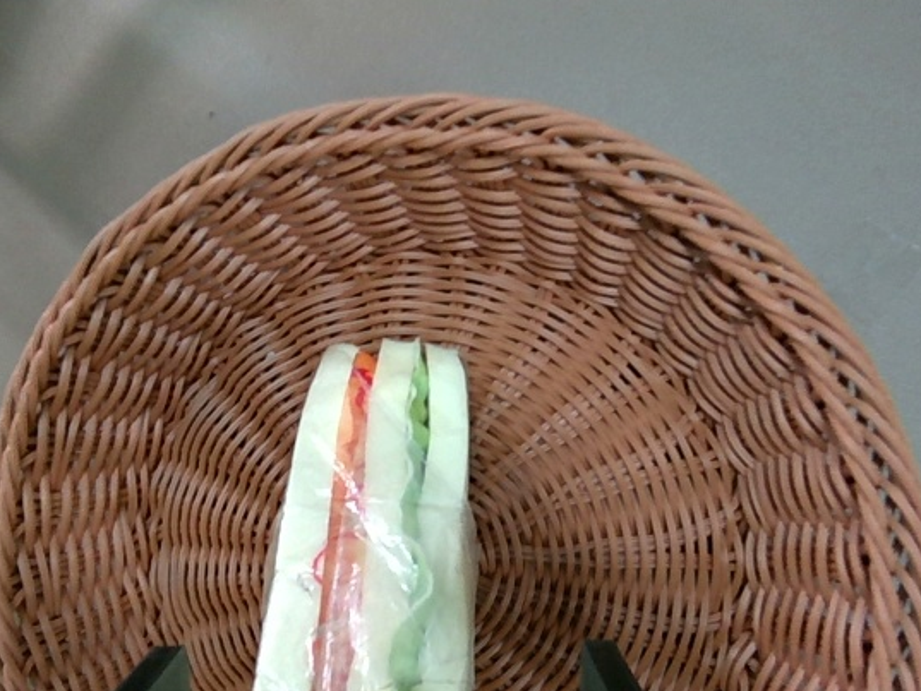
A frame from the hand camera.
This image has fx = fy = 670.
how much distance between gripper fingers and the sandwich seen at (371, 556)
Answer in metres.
0.017

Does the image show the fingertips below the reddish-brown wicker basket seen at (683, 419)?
yes

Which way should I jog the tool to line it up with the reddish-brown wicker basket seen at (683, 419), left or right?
right

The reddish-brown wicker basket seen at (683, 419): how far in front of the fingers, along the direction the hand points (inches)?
2.6

